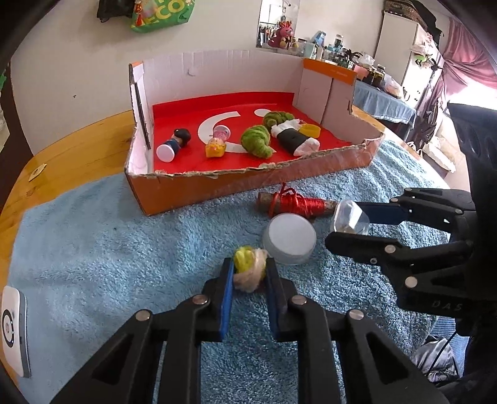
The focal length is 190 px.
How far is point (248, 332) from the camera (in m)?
0.100
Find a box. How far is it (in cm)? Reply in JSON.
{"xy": [170, 86], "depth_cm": 22.3}
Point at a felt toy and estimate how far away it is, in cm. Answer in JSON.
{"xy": [256, 138], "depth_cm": 18.3}
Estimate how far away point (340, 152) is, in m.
0.150
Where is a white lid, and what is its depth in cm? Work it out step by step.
Position in the image: (289, 239)
Edge pixels: (267, 227), (312, 250)
Size in pixels = √((312 - 267)² + (250 - 227)²) = 51 px
True size ≈ 3.7 cm
Depth = focal length · true size / size in pixels = 190 · 3.7 / 51 = 13.8 cm
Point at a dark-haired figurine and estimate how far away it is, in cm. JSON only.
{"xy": [166, 152], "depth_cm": 17.7}
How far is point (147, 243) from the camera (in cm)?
13.0
